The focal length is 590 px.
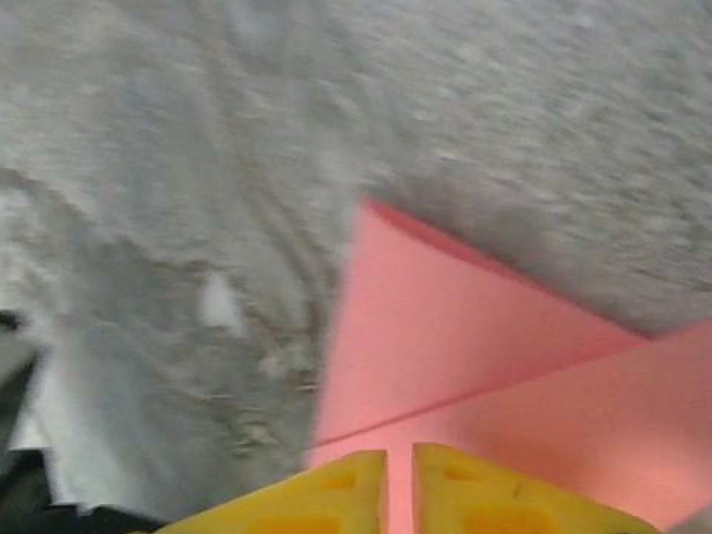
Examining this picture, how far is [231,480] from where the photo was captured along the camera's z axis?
0.18 m

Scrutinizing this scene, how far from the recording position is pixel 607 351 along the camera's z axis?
3.41 inches

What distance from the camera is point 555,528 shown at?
0.219ft

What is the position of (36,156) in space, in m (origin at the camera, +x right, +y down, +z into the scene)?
(-0.142, -0.049, 0.267)

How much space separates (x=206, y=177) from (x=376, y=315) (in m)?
0.07

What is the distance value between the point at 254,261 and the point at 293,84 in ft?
0.15

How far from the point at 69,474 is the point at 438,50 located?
0.28m

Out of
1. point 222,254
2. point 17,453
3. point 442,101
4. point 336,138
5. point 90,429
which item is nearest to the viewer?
point 442,101

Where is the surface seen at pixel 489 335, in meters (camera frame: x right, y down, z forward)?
(0.023, 0.012, 0.101)

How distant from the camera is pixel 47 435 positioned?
0.31 m

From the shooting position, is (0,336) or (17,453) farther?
(17,453)

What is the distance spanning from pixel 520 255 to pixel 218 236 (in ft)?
0.31

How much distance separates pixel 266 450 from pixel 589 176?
0.12m

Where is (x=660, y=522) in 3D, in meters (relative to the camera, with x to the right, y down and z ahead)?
(0.045, 0.038, 0.084)

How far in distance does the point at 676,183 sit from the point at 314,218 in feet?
0.26

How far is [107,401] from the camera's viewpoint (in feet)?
0.79

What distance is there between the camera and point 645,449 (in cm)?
8.3

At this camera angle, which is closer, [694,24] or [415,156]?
[694,24]

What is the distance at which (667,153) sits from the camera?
7.8 centimetres

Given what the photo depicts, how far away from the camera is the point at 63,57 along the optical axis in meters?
0.23

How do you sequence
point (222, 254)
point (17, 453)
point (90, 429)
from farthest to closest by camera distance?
point (90, 429)
point (17, 453)
point (222, 254)

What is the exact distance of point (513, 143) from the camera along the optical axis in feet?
0.31

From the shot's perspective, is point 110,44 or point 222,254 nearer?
point 222,254
